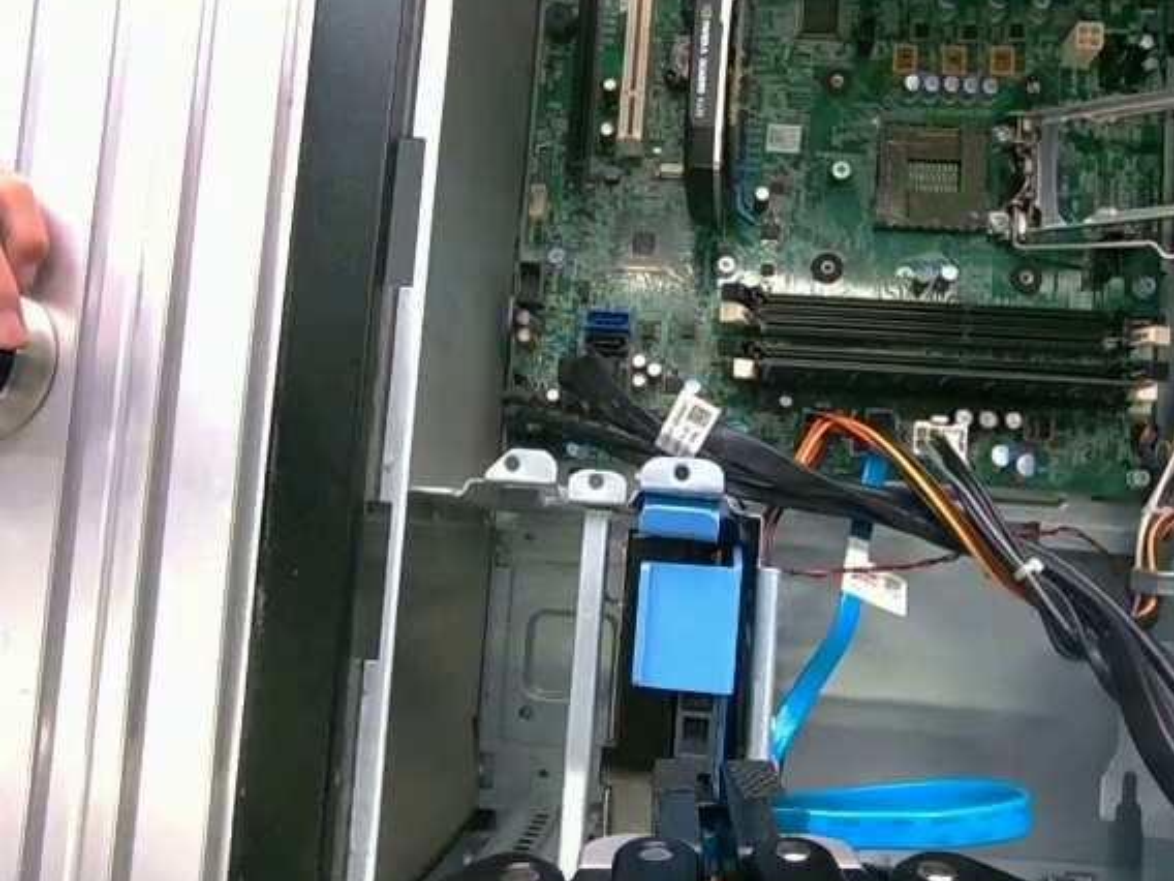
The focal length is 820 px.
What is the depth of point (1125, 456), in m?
0.302
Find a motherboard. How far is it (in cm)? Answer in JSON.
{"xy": [782, 168], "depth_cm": 31.8}
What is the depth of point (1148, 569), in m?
0.276
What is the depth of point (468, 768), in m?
0.303
